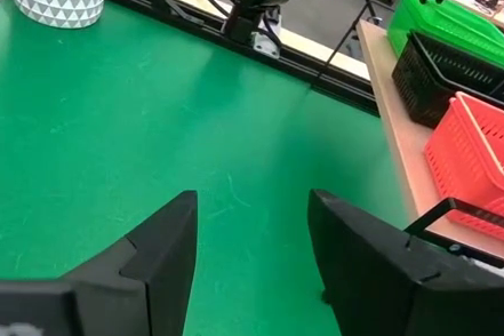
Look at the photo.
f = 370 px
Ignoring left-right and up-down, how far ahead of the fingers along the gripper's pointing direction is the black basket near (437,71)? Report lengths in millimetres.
271 mm.
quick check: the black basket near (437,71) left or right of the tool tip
Right.
